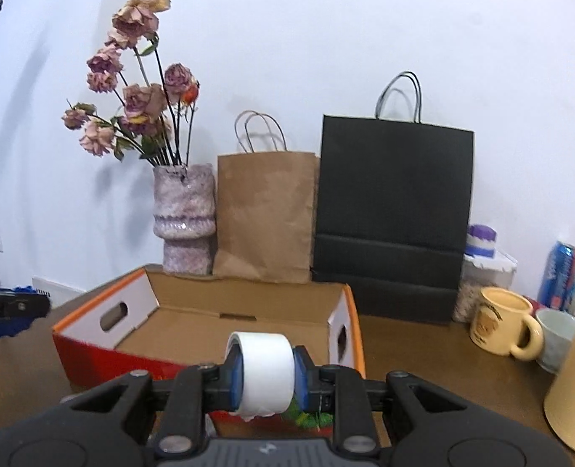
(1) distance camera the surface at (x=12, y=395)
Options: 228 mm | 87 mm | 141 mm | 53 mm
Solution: 228 mm
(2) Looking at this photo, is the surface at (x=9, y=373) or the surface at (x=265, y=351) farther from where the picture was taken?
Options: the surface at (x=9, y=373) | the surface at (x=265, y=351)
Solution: the surface at (x=9, y=373)
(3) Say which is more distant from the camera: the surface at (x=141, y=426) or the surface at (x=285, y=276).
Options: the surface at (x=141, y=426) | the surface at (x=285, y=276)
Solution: the surface at (x=285, y=276)
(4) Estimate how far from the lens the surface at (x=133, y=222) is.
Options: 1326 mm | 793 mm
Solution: 793 mm
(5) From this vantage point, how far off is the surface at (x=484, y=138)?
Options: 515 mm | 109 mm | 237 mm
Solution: 515 mm
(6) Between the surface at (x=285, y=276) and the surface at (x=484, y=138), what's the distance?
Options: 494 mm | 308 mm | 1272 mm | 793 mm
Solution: 494 mm
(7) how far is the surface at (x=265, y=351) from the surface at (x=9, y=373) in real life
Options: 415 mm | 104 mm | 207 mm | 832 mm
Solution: 415 mm
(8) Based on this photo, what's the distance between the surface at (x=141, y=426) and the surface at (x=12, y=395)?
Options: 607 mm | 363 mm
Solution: 363 mm
